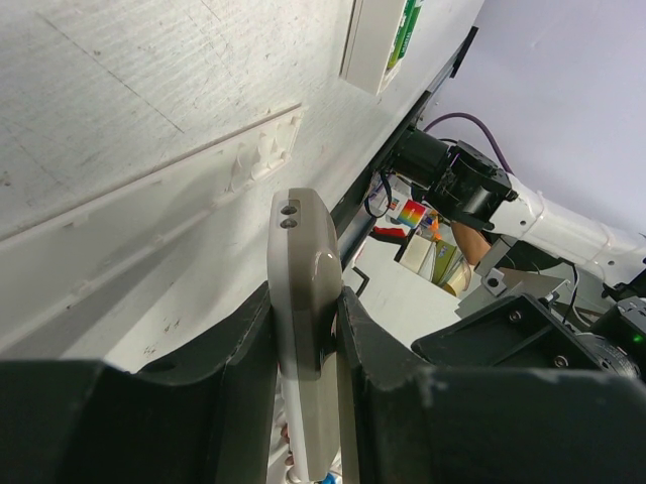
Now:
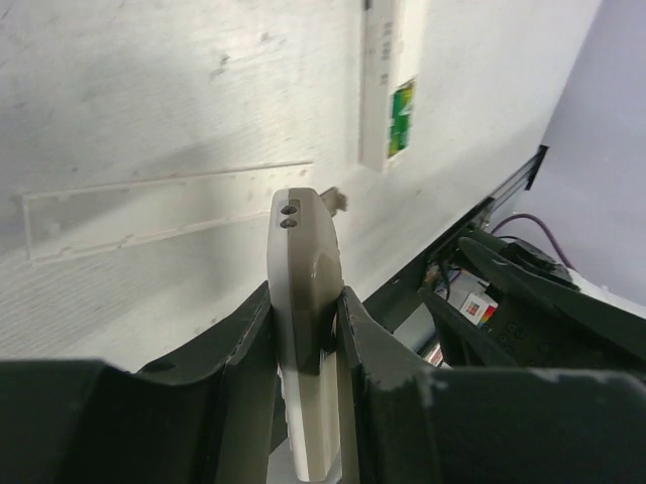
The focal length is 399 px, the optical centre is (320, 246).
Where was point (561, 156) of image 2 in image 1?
[489, 39]
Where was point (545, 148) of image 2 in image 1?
[475, 30]
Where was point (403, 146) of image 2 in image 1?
[402, 54]
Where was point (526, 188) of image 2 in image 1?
[451, 75]
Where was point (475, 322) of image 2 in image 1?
[395, 216]
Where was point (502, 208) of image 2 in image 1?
[431, 100]
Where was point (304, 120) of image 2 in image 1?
[292, 21]
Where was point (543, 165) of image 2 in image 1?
[470, 50]
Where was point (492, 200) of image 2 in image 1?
[428, 94]
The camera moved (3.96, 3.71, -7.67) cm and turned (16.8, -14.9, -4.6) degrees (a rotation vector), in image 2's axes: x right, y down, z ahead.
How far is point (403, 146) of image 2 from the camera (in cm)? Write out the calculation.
Same point in image 1: (402, 54)
Lens distortion: small
With the camera's turn undone = (402, 54) rotated by (-16.8, 14.9, 4.6) degrees = (517, 184)
Parallax in x = 517 - 403 = 114 px
Pixels from centre = 517 - 320 = 197 px
Depth = (focal length * move right - pixels from centre * move ahead) / parallax = (399 * 3.96 - 197 * (-7.67)) / 114 = (1580.04 - (-1510.99)) / 114 = 3091.03 / 114 = 27.1 cm
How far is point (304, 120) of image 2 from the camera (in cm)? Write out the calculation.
Same point in image 1: (292, 21)
Lens distortion: small
With the camera's turn undone = (292, 21) rotated by (-16.8, 14.9, 4.6) degrees = (407, 157)
Parallax in x = 407 - 304 = 103 px
Pixels from centre = 407 - 320 = 87 px
Depth = (focal length * move right - pixels from centre * move ahead) / parallax = (399 * 3.96 - 87 * (-7.67)) / 103 = (1580.04 - (-667.29)) / 103 = 2247.33 / 103 = 21.8 cm
